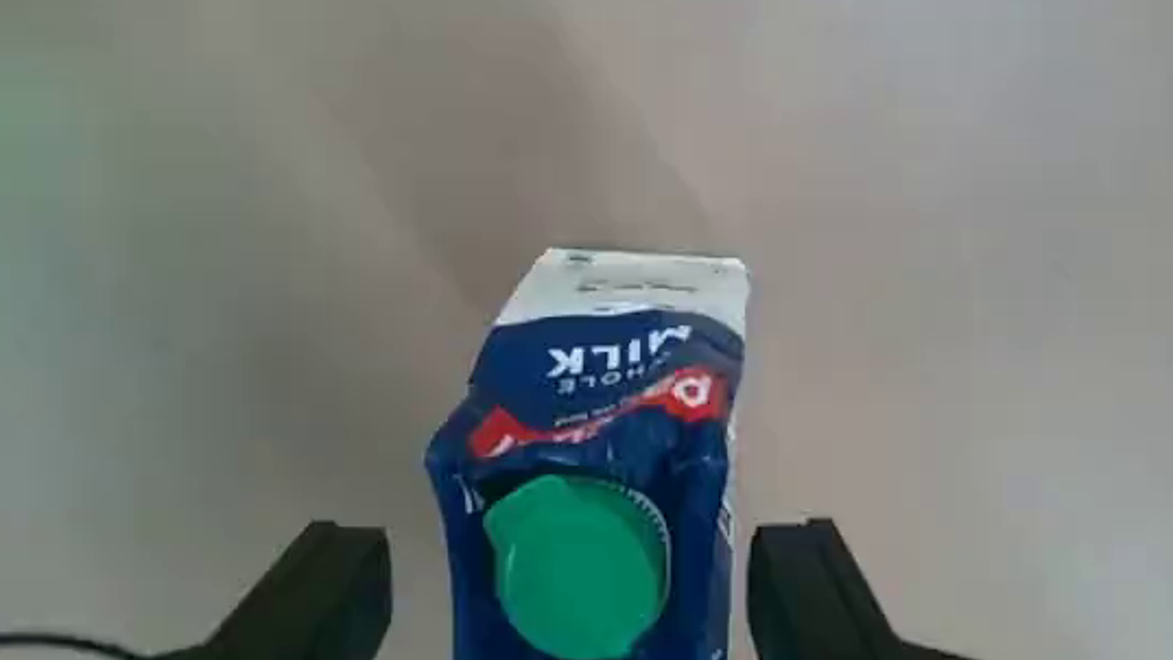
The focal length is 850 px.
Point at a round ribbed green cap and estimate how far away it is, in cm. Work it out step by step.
Location: (582, 547)
Edge pixels: (496, 569), (667, 569)
Size in the image = 667 − 496 = 171 px
Actual size ≈ 3.1 cm
Depth = focal length × actual size / size in the image = 850 × 3.1 / 171 = 15.4 cm
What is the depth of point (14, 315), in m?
0.356
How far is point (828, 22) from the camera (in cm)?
29.8
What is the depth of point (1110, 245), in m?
0.312
